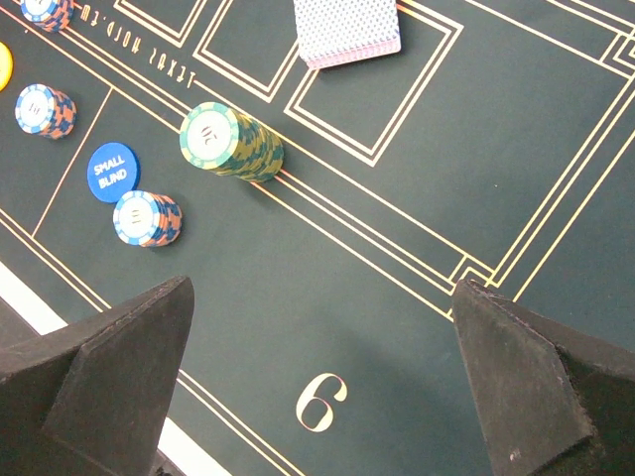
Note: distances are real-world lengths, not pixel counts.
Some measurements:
The direct distance between the spot at (71, 273) and the spot at (523, 253) works out to 0.35 m.
The camera sees the spot at (281, 327) at a depth of 0.31 m.
Between the spot at (495, 361) and the spot at (573, 363), the greater distance from the camera belongs to the spot at (495, 361).
The picture puts the spot at (67, 392) at a depth of 0.08 m.
The distance between the lens and the spot at (71, 273) is 0.37 m.
The spot at (281, 327) and the spot at (67, 392) are 0.23 m apart.
